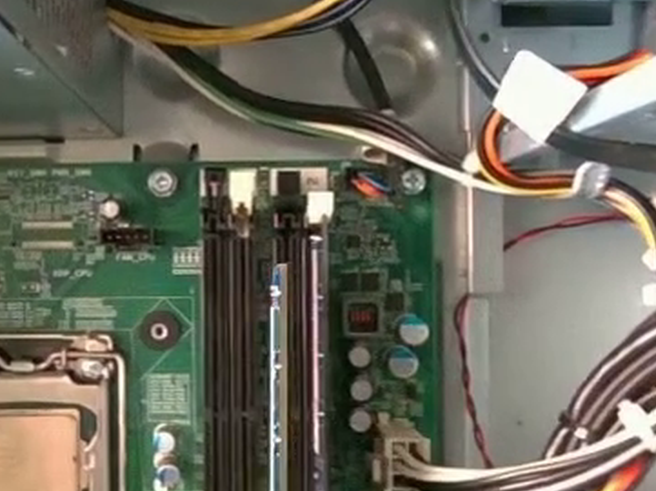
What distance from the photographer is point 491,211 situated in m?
0.224

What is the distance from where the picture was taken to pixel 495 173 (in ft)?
0.649

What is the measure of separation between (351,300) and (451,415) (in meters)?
0.051

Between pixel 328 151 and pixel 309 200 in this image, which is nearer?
pixel 309 200

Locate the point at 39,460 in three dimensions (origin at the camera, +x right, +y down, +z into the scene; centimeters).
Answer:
(-8.3, 6.2, 19.6)

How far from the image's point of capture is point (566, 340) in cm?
23.7

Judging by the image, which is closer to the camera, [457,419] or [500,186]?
[500,186]

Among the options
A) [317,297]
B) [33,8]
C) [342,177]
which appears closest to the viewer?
[33,8]

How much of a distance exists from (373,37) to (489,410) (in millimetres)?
122

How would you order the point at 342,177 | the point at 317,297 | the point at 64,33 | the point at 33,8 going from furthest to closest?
the point at 342,177
the point at 317,297
the point at 64,33
the point at 33,8

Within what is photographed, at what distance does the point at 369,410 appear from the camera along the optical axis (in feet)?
0.678

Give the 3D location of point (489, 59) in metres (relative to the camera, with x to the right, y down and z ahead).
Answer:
(0.048, -0.055, 0.224)

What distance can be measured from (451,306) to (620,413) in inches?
2.69

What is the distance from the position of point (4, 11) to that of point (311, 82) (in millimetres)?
124

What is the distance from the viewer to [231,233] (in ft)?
0.669

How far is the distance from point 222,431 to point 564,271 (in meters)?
0.118

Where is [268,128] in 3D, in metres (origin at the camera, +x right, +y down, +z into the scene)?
(-0.019, -0.036, 0.222)

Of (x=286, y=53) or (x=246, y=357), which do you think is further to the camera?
(x=286, y=53)

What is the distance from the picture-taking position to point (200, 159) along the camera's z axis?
8.67 inches

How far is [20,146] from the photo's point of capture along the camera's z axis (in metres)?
0.210

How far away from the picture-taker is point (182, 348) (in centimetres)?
20.8

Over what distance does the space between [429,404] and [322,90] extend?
100 millimetres

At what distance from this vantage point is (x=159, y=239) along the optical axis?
0.209 metres
